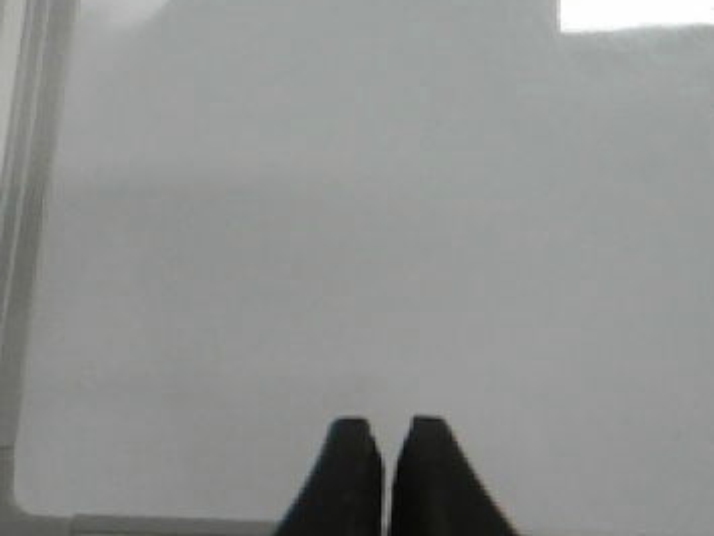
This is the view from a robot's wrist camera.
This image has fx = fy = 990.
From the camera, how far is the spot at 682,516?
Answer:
15.3 cm
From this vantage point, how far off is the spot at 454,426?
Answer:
16.0 cm
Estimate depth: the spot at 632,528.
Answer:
15.3 cm
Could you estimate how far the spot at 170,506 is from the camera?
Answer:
15.8 cm
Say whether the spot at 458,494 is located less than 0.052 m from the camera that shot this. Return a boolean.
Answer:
false
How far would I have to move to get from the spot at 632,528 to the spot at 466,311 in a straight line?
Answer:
4.2 cm
